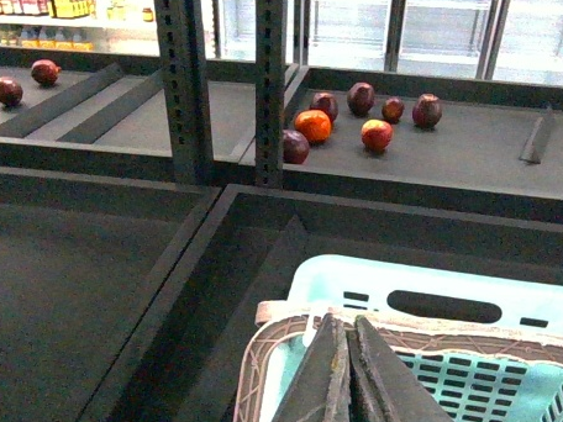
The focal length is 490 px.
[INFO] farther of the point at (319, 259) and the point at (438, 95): point at (438, 95)
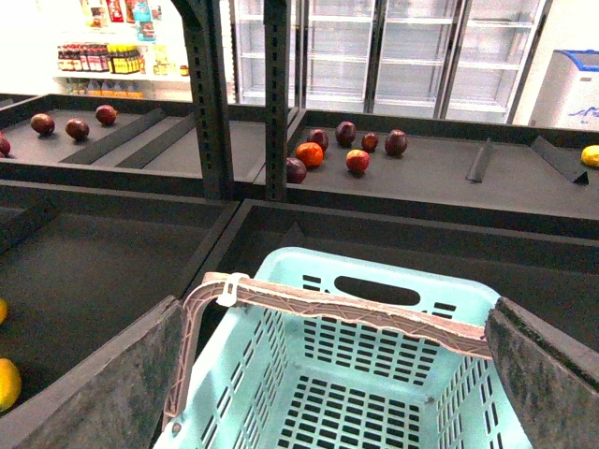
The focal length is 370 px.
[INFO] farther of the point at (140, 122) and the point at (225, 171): point at (140, 122)
